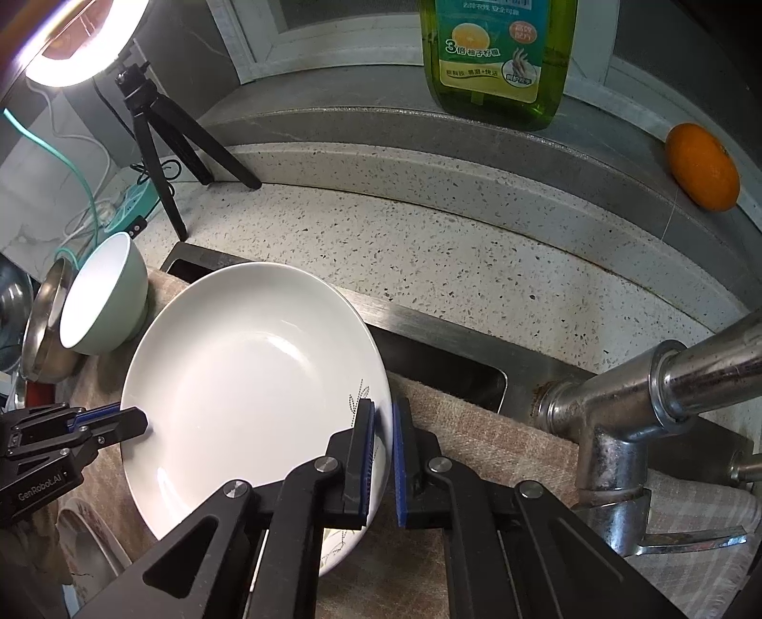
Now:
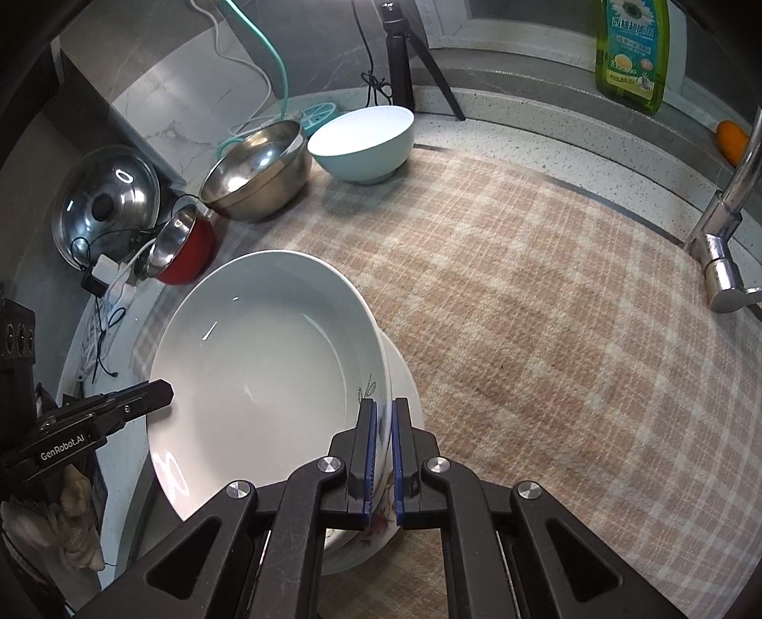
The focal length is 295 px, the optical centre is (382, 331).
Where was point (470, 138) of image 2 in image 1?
[251, 224]
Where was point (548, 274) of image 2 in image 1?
hidden
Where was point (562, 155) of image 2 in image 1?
[372, 230]
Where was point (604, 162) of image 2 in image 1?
[447, 225]
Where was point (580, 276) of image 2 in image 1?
hidden
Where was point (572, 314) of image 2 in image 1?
hidden
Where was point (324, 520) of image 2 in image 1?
on the gripper
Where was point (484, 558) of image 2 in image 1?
on the gripper
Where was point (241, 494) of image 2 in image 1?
on the gripper
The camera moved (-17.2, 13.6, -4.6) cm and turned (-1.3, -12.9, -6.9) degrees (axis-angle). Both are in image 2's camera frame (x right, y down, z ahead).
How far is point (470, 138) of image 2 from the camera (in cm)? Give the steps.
Match in image 1: (251, 224)
Lens distortion: too large to triangulate
Depth: about 32.0 cm
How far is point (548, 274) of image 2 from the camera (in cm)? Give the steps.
Match in image 1: hidden, so can't triangulate
Depth: about 19.1 cm
